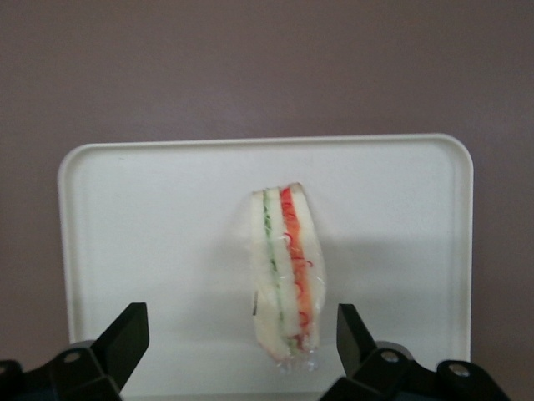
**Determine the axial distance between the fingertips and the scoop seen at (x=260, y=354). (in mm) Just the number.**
no scoop in this image

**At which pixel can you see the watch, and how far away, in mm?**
not found

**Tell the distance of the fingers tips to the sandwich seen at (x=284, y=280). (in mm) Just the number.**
84

